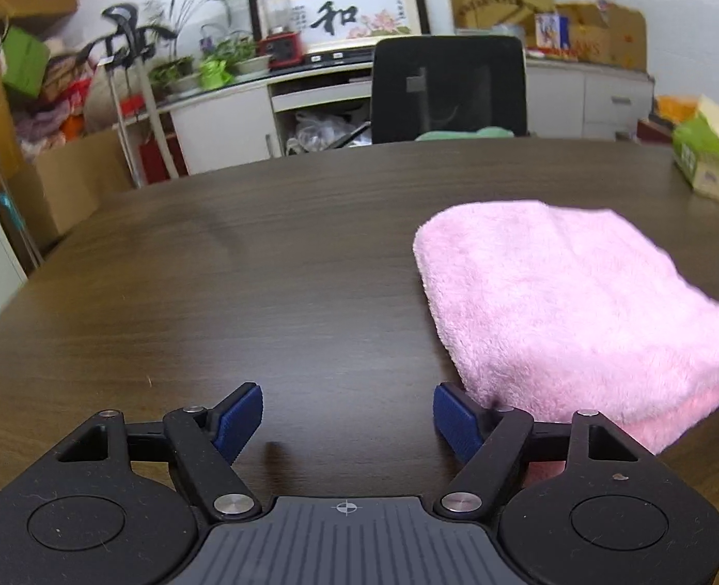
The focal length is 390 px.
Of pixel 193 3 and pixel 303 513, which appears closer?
pixel 303 513

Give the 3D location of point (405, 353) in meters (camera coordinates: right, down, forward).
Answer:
(0.023, 0.030, 0.187)

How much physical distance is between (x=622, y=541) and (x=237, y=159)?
1.541 meters

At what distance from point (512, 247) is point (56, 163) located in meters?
1.502

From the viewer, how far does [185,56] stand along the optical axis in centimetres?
132.6

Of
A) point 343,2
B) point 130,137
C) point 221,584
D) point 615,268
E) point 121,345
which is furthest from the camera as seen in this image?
point 343,2

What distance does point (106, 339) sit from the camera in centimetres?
22.3

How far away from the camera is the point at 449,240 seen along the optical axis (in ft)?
0.651

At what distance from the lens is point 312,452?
14.8cm

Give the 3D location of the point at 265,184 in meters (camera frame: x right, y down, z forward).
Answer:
(-0.103, -0.119, 0.405)

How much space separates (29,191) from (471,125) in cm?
148.0

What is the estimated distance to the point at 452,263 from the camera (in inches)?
7.18

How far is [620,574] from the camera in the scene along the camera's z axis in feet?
0.114

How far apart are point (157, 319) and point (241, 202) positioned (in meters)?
0.179

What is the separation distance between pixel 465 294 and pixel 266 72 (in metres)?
1.525

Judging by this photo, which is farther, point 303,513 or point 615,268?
point 615,268

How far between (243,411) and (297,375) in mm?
67

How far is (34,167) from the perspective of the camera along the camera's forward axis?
0.919 meters

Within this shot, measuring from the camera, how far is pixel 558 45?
1.232m

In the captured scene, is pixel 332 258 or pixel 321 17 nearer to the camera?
pixel 332 258

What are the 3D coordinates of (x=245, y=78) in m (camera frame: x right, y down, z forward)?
(-0.440, -0.836, 1.292)

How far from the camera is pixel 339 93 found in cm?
128.5

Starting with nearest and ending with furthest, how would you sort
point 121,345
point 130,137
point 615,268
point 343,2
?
point 615,268
point 121,345
point 130,137
point 343,2
